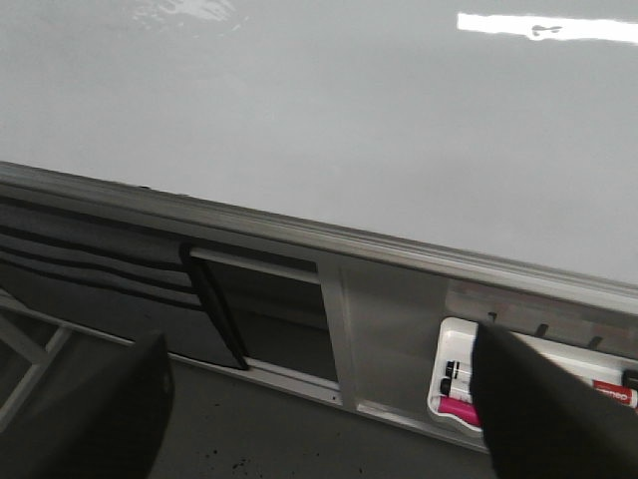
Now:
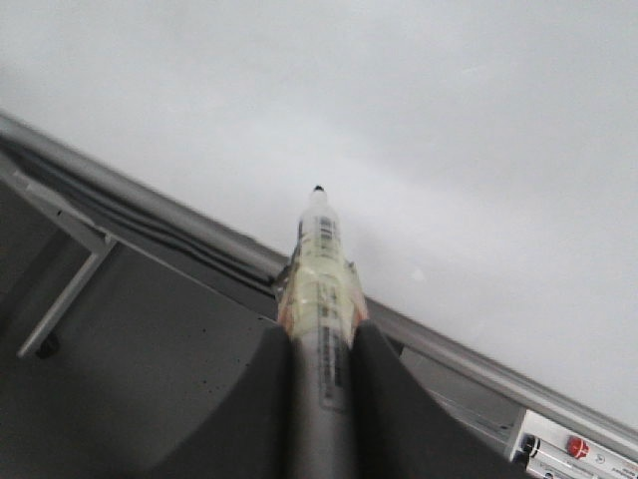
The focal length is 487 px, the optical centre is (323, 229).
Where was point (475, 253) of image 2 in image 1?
[321, 131]
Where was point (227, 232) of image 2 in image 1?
[125, 189]
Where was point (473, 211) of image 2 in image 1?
[309, 92]
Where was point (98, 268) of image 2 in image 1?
[37, 385]
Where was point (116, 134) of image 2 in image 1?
[19, 124]
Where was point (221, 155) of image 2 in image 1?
[109, 112]
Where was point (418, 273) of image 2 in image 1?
[285, 169]
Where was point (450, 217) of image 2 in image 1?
[294, 103]
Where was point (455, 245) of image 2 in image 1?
[305, 129]
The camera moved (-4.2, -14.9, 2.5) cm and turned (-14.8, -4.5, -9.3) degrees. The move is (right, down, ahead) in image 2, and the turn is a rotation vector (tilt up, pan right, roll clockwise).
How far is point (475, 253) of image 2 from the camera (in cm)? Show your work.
Match in image 1: (321, 131)
Lens distortion: small
Corrected for the turn = (321, 131) rotated by (14.8, 4.5, 9.3) degrees = (389, -6)
Parallax in y = -6 − 253 = -259 px
Pixels from centre = -6 − 229 = -235 px
Depth = (focal length × move down − pixels from centre × move ahead) ÷ parallax = (487 × (-14.9) − (-235) × 2.5) ÷ (-259) = (-7256.3 − (-587.5)) ÷ (-259) = -6668.8 ÷ (-259) = 25.7 cm
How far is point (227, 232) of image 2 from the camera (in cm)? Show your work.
Match in image 1: (125, 189)
Lens distortion: small
Corrected for the turn = (125, 189) rotated by (14.8, 4.5, 9.3) degrees = (177, 30)
Parallax in y = 30 − 232 = -202 px
Pixels from centre = 30 − 229 = -199 px
Depth = (focal length × move down − pixels from centre × move ahead) ÷ parallax = (487 × (-14.9) − (-199) × 2.5) ÷ (-202) = (-7256.3 − (-497.5)) ÷ (-202) = -6758.8 ÷ (-202) = 33.5 cm
